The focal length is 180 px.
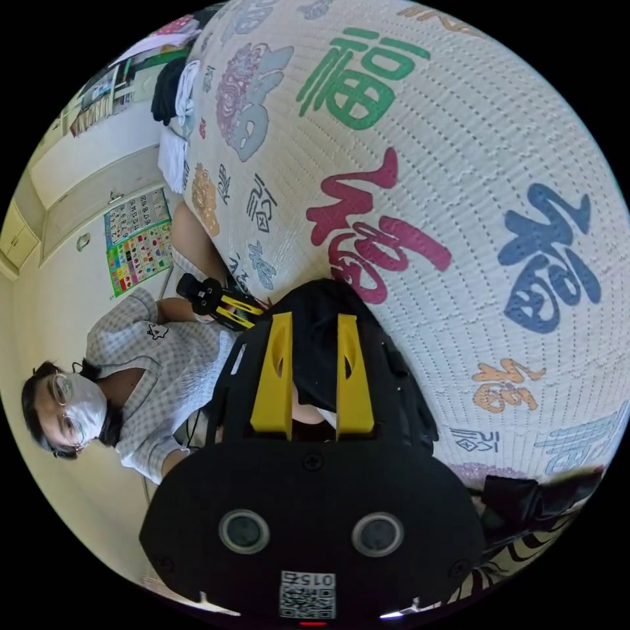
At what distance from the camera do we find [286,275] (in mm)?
270

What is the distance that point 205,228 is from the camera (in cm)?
46.6

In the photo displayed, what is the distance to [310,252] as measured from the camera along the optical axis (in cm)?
20.4

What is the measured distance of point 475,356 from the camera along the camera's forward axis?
0.116 metres

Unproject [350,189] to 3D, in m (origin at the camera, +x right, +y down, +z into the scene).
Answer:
(0.028, -0.105, 0.125)

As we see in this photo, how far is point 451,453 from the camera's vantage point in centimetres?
18.9

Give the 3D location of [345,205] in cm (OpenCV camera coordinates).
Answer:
(2.5, -9.7, 13.7)

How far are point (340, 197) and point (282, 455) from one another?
173mm

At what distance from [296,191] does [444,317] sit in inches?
7.33

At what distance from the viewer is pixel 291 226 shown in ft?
0.670

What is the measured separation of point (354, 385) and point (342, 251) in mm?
134

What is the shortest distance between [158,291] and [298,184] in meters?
1.740

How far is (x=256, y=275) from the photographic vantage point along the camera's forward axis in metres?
0.360

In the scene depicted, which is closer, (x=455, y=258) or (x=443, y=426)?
(x=455, y=258)

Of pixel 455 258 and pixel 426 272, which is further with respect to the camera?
pixel 426 272

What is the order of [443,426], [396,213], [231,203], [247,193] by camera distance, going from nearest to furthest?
[396,213], [443,426], [247,193], [231,203]

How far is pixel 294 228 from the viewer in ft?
0.661

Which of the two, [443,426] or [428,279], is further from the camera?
[443,426]

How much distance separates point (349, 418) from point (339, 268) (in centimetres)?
15.2

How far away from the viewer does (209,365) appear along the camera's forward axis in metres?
0.554

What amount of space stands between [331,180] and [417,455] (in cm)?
18.6

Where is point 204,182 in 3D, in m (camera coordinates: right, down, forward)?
(-0.276, -0.339, 0.331)

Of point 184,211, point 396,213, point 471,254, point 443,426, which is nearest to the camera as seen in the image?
point 471,254
